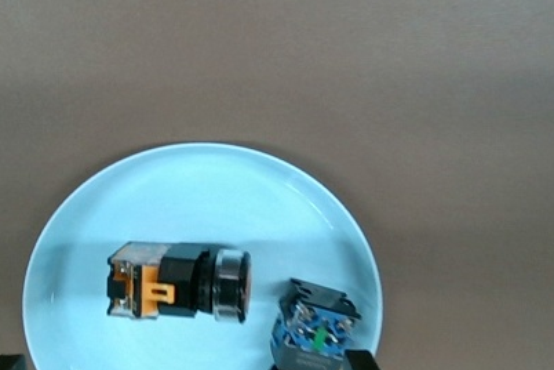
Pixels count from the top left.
Along its longest axis, how long is the switch?
~6.7 cm
how wide is the switch, more than 9 cm?
no
How far from the camera would you say the switch is?
~24.7 cm
